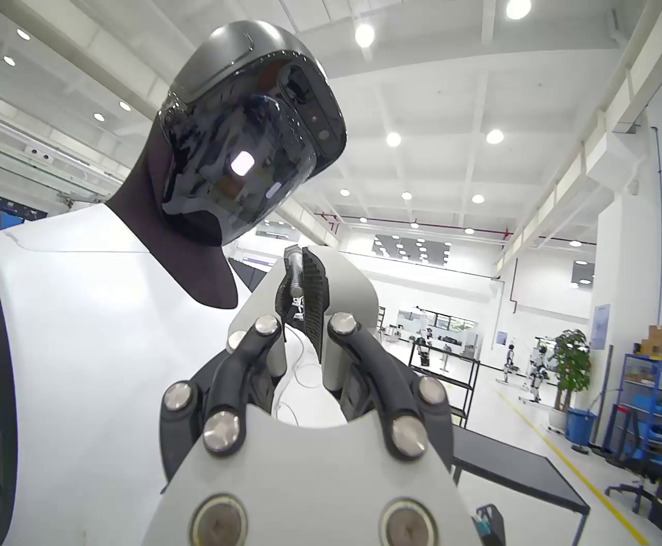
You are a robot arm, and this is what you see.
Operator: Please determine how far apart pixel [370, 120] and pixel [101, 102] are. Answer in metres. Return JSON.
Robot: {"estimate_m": 4.49}
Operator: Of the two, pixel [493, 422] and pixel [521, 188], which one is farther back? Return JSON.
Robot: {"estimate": "pixel [521, 188]"}
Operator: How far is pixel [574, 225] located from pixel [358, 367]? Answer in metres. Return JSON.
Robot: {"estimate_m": 6.81}
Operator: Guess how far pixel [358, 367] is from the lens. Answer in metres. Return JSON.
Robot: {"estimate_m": 0.08}
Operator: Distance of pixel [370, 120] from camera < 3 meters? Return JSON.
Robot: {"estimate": false}
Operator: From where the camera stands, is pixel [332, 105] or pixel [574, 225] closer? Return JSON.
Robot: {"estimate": "pixel [332, 105]"}
